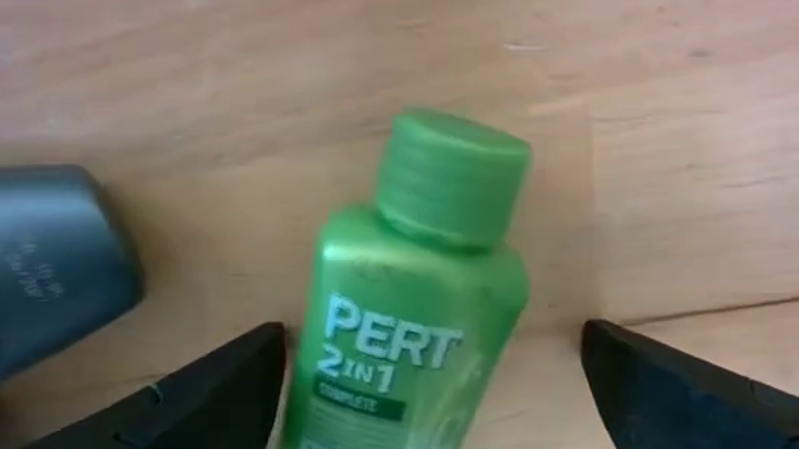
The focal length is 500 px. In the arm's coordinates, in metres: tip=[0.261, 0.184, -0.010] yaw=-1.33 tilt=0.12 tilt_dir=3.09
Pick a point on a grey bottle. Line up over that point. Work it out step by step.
Grey bottle: pixel (6, 274)
Spot straight below the gripper: (447, 348)
Gap right in the picture: about -0.076 m
Gap up in the picture: about 0.026 m
Picture right, in the arm's axes = (cos(yaw), sin(yaw)) = (cos(-1.33), sin(-1.33)) = (0.238, -0.971)
Picture up, in the arm's axes = (-sin(yaw), cos(yaw)) = (0.971, 0.238)
Move = gap right * picture right + gap up * picture up = -0.076 * (0.238, -0.971) + 0.026 * (0.971, 0.238) = (0.007, 0.080) m
Goal = tip + move = (0.261, 0.184) + (0.007, 0.080) = (0.268, 0.264) m
Distance to move = sqrt(0.007^2 + 0.080^2) = 0.080 m
Lined up already (within 0.02 m)? 0.080 >= 0.02, so no
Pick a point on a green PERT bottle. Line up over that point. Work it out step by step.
Green PERT bottle: pixel (402, 358)
Spot straight below the gripper: (447, 348)
Gap right in the picture: about -0.009 m
Gap up in the picture: about 0.015 m, ignoring height (the point only appears below the landing spot because of the viewpoint)
Picture right, in the arm's axes = (cos(yaw), sin(yaw)) = (cos(-1.33), sin(-1.33)) = (0.238, -0.971)
Picture up, in the arm's axes = (-sin(yaw), cos(yaw)) = (0.971, 0.238)
Move = gap right * picture right + gap up * picture up = -0.009 * (0.238, -0.971) + 0.015 * (0.971, 0.238) = (0.012, 0.012) m
Goal = tip + move = (0.261, 0.184) + (0.012, 0.012) = (0.273, 0.196) m
Distance to move = sqrt(0.012^2 + 0.012^2) = 0.017 m
Lined up already (within 0.02 m)? 0.017 < 0.02, so yes
